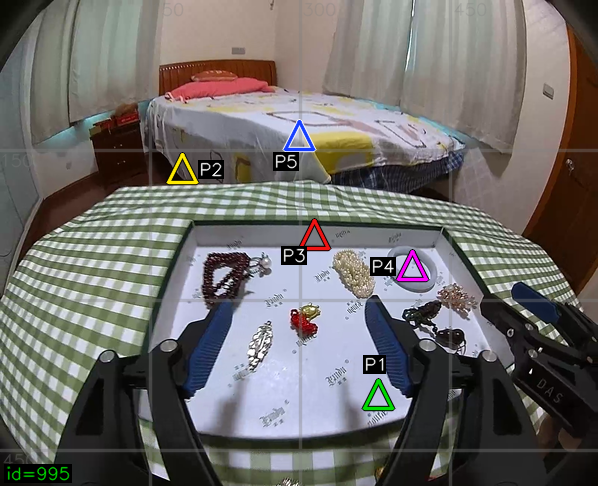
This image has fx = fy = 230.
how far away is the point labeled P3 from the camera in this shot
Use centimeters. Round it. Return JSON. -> {"estimate_cm": 27}
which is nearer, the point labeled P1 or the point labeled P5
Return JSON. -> {"estimate": "point labeled P1"}
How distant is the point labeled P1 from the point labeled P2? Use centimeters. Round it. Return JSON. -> {"estimate_cm": 125}
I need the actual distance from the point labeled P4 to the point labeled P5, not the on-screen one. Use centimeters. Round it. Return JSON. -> {"estimate_cm": 34}
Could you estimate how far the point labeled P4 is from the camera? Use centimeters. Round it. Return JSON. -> {"estimate_cm": 26}
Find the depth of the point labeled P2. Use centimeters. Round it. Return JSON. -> {"estimate_cm": 107}
